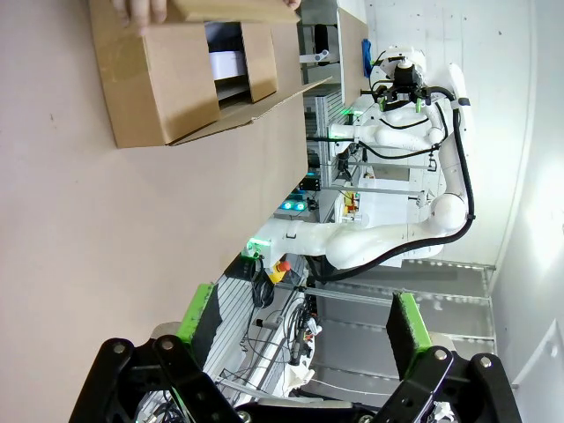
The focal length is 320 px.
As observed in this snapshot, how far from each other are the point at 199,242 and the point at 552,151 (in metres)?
3.117

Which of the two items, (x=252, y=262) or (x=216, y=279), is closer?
(x=216, y=279)

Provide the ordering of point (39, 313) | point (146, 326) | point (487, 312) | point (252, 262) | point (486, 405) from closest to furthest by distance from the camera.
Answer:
point (486, 405) < point (39, 313) < point (146, 326) < point (252, 262) < point (487, 312)

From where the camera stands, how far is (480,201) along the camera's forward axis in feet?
10.253

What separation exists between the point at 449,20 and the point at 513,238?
244.0cm

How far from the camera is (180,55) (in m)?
0.361

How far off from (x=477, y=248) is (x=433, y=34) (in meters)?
2.505

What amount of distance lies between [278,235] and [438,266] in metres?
3.415

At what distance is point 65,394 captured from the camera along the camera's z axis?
0.329m

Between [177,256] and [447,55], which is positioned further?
[447,55]

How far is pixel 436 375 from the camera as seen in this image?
0.265 ft

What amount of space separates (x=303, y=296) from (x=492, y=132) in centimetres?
277.5

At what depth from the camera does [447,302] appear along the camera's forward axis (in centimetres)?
333.5

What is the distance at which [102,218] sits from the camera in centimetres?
40.3

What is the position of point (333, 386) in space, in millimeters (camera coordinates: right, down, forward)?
(486, 1606, 2699)

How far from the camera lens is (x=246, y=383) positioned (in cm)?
101.1

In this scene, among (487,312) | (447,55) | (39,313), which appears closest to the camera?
(39,313)

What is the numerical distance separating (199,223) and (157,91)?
0.321 m

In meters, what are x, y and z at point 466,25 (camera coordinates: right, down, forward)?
(1.810, -1.875, 2.354)

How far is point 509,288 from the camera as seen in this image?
2850 millimetres

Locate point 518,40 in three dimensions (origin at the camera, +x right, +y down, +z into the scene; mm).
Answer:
(2364, -1752, 2193)

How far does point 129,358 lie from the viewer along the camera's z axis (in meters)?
0.086

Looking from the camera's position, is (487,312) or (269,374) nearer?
(269,374)
